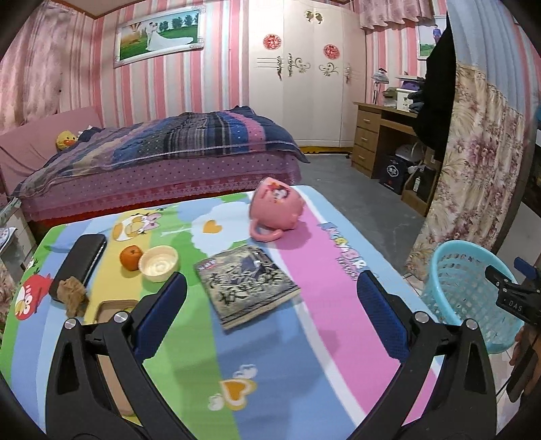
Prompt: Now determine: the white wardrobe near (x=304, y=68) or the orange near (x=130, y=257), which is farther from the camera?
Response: the white wardrobe

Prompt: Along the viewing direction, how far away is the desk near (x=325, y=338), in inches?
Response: 7.4 inches

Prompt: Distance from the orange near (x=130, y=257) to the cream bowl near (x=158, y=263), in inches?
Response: 1.8 inches

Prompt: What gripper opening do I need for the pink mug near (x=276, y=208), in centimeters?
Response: 7.9 centimeters

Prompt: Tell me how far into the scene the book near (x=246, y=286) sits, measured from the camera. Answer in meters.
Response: 0.233 meters

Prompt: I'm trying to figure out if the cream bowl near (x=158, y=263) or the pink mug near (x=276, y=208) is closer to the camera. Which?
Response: the cream bowl

